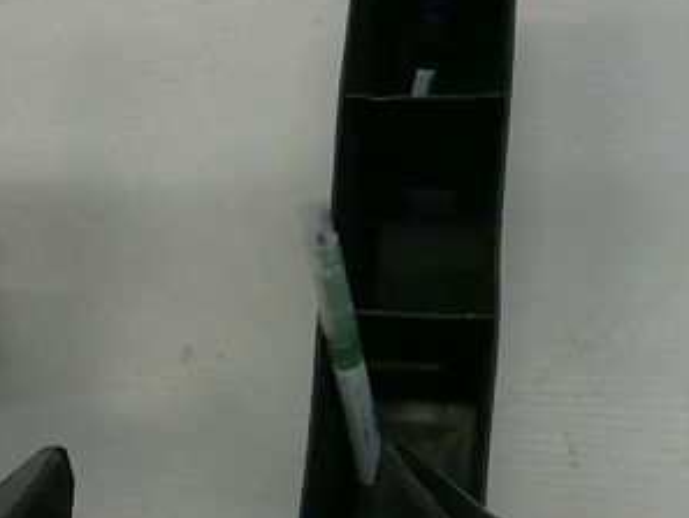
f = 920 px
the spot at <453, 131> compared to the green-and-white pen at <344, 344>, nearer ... the green-and-white pen at <344, 344>
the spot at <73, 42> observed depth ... 43.3 cm
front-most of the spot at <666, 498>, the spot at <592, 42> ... the spot at <666, 498>
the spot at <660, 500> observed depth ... 33.5 cm
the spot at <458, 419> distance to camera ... 34.8 cm
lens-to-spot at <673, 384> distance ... 34.7 cm
